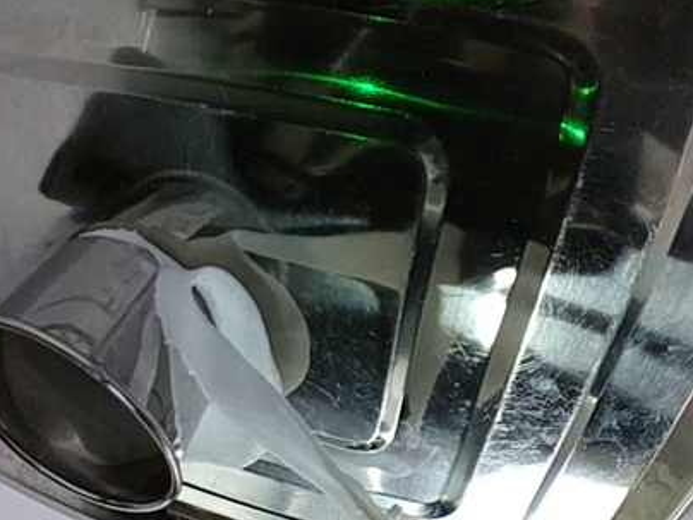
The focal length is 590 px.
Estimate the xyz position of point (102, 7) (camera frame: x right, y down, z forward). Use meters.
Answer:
(-0.050, -0.050, 0.106)

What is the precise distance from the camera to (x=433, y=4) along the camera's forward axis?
9.1 cm

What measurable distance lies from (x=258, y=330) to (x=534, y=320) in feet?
0.20

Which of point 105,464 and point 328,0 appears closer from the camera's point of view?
point 328,0

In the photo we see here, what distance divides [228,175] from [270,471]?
0.301ft

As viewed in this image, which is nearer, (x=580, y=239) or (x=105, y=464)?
(x=580, y=239)

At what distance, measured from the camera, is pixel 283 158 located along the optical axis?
112 millimetres

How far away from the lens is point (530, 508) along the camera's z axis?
14.7cm

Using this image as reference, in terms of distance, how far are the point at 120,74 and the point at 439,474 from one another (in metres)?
0.12

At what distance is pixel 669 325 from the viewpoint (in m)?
0.11

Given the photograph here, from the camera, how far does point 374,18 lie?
0.09 meters

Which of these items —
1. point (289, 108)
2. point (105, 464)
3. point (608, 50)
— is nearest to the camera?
point (608, 50)

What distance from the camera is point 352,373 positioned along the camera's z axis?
13.6 cm

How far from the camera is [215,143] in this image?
0.11m

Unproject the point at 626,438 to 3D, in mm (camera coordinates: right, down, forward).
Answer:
(66, 43, 126)

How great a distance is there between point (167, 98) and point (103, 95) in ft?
0.05

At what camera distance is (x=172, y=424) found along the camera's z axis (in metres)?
0.11

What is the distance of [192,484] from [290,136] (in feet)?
0.42

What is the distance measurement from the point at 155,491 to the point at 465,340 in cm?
7.7

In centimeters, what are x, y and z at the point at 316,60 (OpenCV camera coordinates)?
(-0.6, -3.5, 10.1)

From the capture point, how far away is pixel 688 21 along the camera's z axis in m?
0.08

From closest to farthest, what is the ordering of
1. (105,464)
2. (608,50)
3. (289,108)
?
(608,50) → (289,108) → (105,464)
